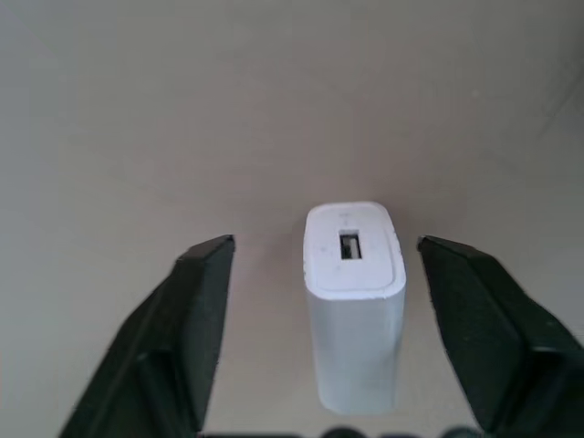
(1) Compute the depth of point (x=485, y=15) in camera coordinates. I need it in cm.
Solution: 8.1
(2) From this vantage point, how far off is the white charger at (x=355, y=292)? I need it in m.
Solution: 0.082
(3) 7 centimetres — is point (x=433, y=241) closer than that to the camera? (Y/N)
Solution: N
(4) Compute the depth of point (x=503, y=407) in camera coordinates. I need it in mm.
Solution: 67
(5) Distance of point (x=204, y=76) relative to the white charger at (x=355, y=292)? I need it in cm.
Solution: 6.7
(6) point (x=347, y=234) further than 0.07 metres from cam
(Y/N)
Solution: Y
